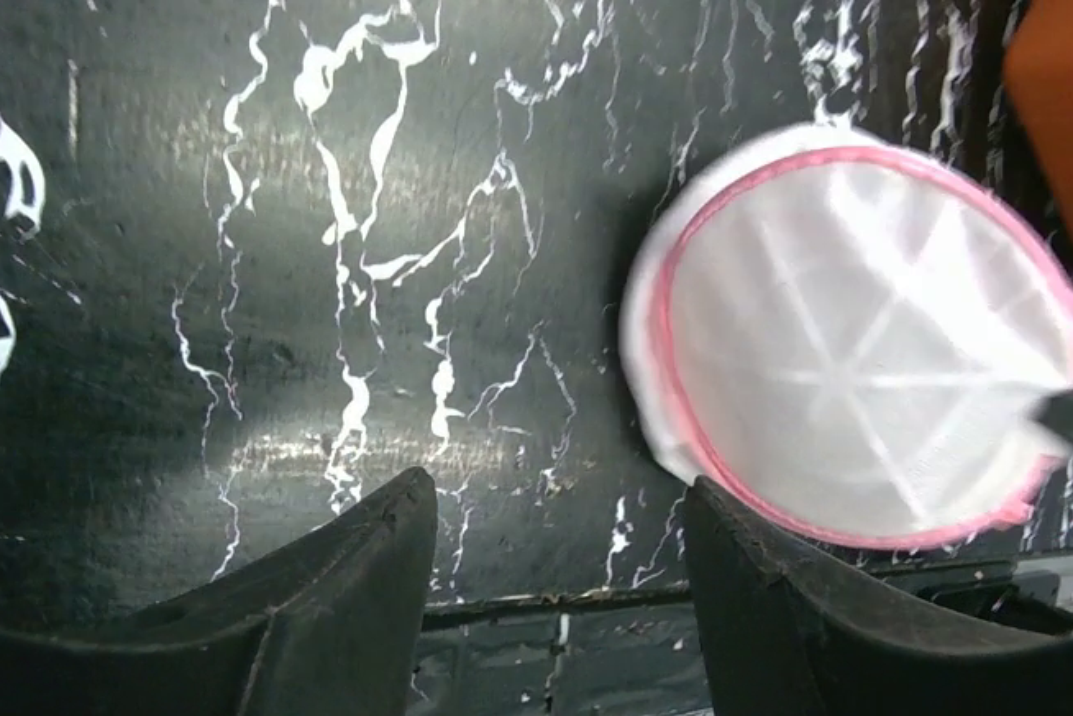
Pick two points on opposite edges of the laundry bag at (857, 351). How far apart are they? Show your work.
True size ≈ 18.2 cm
Endpoints: (661, 218), (1044, 478)
Apparent size = √((1044 − 661)² + (478 − 218)²) = 463 px
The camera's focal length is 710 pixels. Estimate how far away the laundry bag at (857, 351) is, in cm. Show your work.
Distance from the camera = focal length × true size ÷ apparent size = 710 × 18.2 ÷ 463 = 27.9 cm
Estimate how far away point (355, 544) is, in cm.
10.0
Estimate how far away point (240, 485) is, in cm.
23.7
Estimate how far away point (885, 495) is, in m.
0.282
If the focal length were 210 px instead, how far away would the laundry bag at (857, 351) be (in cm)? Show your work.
Distance from the camera = focal length × true size ÷ apparent size = 210 × 18.2 ÷ 463 = 8.3 cm
